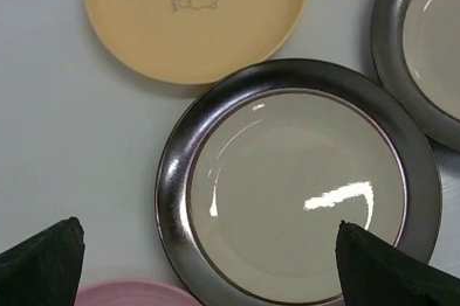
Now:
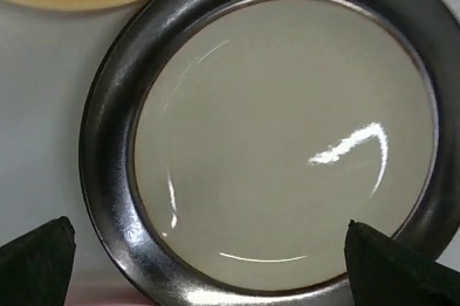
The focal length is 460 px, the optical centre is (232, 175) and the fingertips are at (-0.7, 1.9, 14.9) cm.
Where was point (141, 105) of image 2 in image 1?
[201, 147]
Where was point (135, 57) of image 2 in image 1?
[203, 114]
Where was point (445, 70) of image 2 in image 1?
[407, 148]
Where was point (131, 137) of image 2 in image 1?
[192, 170]
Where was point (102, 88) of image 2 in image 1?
[180, 130]
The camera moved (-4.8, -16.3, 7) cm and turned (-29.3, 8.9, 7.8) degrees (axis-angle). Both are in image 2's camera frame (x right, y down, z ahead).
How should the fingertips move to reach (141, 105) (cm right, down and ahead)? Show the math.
In image 1: (201, 147)
Lens distortion: small
With the camera's turn undone = (201, 147) rotated by (29.3, -8.9, -7.8) degrees = (91, -114)
Parallax in y = -114 - 105 = -219 px
Pixels from centre = -114 - 175 = -289 px
Depth = (focal length · move down - pixels from centre · move ahead) / parallax = (460 · (-16.3) - (-289) · 7) / (-219) = (-7498 - (-2023)) / (-219) = -5475 / (-219) = 25.0 cm
Right of the camera = (x - centre x) · depth / focal length = (141 - 232) · 25.0 / 460 = -4.9 cm
Down from the camera = (y - centre y) · depth / focal length = (105 - 175) · 25.0 / 460 = -3.8 cm
Offset = (right, down, depth) - fingertips = (-4.9, -3.8, 25.0) - (-0.7, 1.9, 14.9) = (-4.2, -5.7, 10.1) cm
Between the fingers? no
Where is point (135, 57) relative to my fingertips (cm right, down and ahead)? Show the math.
In image 1: (203, 114)
Lens distortion: small
With the camera's turn undone = (203, 114) rotated by (29.3, -8.9, -7.8) degrees = (83, -163)
Parallax in y = -163 - 57 = -220 px
Pixels from centre = -163 - 175 = -338 px
Depth = (focal length · move down - pixels from centre · move ahead) / parallax = (460 · (-16.3) - (-338) · 7) / (-220) = (-7498 - (-2366)) / (-220) = -5132 / (-220) = 23.3 cm
Right of the camera = (x - centre x) · depth / focal length = (135 - 232) · 23.3 / 460 = -4.9 cm
Down from the camera = (y - centre y) · depth / focal length = (57 - 175) · 23.3 / 460 = -6.0 cm
Offset = (right, down, depth) - fingertips = (-4.9, -6.0, 23.3) - (-0.7, 1.9, 14.9) = (-4.2, -7.9, 8.4) cm
Between the fingers? no
